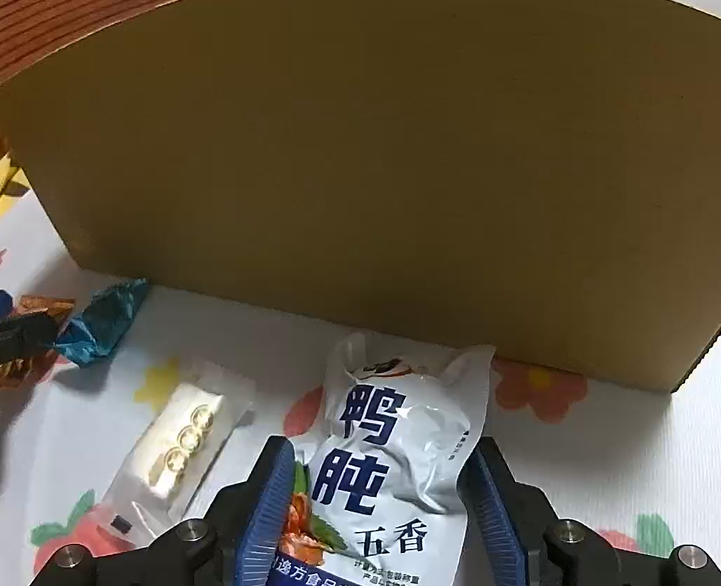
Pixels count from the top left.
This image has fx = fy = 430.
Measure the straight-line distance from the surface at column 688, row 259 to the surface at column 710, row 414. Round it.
Around 0.07 m.

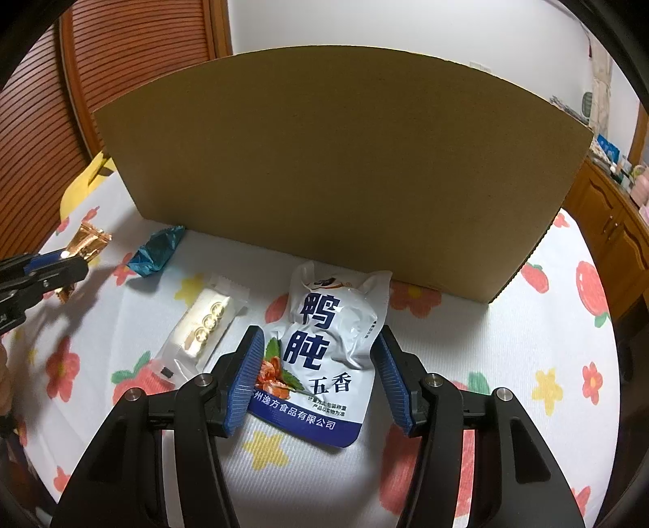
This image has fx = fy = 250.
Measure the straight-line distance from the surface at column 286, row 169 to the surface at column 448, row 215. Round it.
Around 0.08 m.

